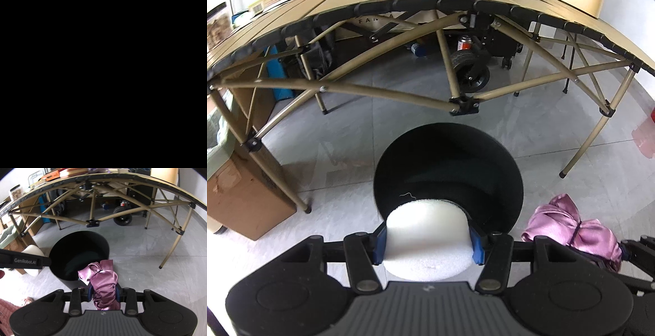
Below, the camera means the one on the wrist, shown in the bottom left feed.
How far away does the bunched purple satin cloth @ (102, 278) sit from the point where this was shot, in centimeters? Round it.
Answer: Maybe 12 cm.
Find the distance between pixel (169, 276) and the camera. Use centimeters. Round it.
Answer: The camera is 53 cm from pixel (169, 276).
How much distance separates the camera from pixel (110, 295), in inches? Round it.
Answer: About 5 in from the camera.
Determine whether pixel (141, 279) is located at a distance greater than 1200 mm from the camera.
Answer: No
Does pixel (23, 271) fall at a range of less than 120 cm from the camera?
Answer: Yes
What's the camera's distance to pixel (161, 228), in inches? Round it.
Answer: Depth: 32 in.
